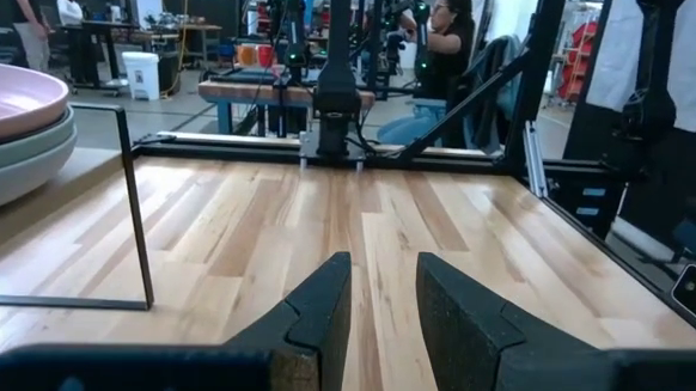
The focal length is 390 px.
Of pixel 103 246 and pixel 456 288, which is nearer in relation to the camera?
pixel 456 288

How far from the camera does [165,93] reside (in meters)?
4.190

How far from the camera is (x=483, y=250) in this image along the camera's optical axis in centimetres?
48.8

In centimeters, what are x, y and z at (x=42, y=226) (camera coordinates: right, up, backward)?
(-37.2, -3.8, -47.2)

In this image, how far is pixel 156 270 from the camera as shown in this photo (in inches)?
15.92

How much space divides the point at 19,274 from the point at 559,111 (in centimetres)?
470.3

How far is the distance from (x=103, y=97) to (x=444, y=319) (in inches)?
192.67

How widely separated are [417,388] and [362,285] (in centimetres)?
13.3

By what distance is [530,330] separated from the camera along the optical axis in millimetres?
63

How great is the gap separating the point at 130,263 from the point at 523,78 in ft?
2.243

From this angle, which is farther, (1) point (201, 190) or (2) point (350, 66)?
(2) point (350, 66)

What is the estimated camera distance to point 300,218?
541 mm

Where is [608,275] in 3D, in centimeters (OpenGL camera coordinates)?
(30.8, -9.5, -44.7)

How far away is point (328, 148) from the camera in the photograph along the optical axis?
749 millimetres

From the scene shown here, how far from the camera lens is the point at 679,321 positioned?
0.376m

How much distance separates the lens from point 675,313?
386mm

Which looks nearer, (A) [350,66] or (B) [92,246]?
(B) [92,246]

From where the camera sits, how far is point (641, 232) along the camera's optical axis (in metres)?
2.498

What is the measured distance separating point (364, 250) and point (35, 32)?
4.438 metres

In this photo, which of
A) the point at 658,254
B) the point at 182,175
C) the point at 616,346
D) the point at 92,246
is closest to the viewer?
the point at 616,346

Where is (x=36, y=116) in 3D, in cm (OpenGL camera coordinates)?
(-32.7, 8.3, -41.0)

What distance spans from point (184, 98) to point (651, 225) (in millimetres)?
4375

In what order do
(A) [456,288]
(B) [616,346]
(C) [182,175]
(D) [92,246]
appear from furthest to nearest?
(C) [182,175] → (D) [92,246] → (B) [616,346] → (A) [456,288]
